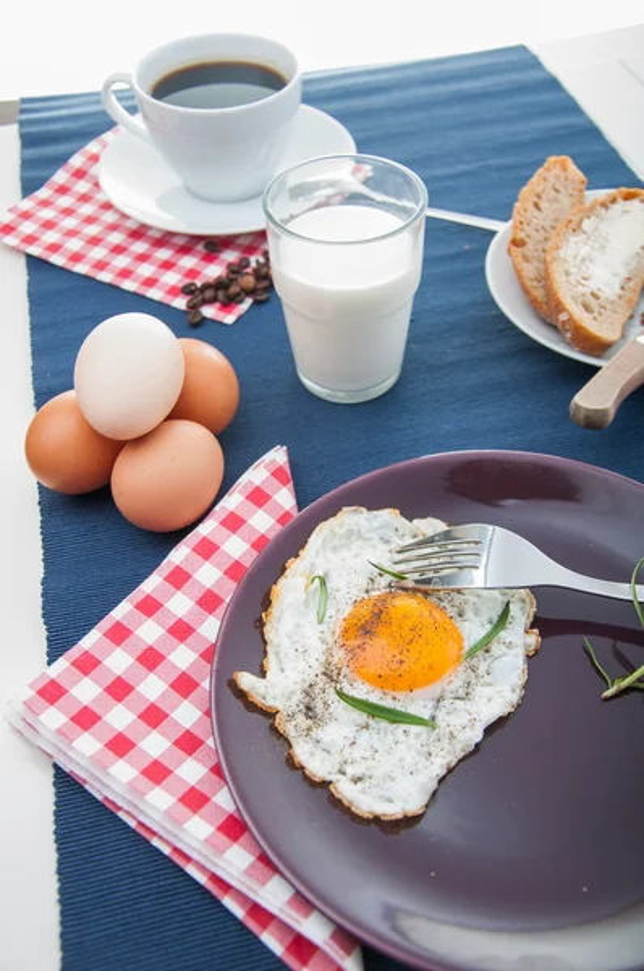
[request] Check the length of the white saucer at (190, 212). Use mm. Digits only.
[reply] 134
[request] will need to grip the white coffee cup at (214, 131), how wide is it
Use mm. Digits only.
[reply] 96
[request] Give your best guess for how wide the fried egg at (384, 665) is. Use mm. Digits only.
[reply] 109
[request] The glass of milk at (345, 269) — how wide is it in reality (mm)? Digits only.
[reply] 65
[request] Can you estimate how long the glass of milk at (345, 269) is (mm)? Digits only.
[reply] 111
